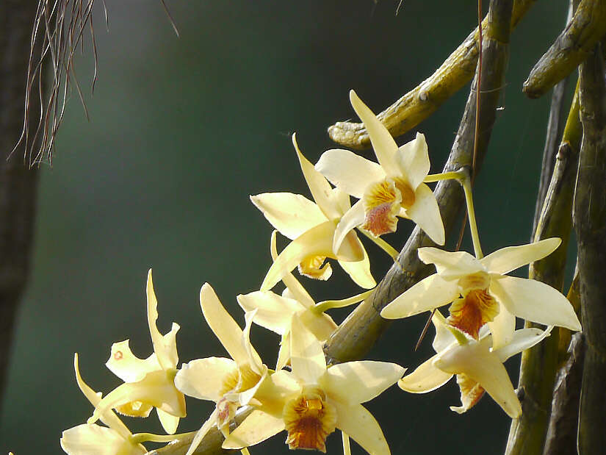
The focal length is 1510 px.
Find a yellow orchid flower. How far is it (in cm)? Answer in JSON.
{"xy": [488, 292], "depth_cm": 38.7}
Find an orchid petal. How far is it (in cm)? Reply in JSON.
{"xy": [537, 302], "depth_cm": 38.9}
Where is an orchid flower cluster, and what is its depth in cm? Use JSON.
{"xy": [282, 393], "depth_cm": 38.4}
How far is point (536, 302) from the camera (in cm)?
38.9
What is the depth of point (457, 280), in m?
0.380
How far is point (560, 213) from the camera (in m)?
0.481
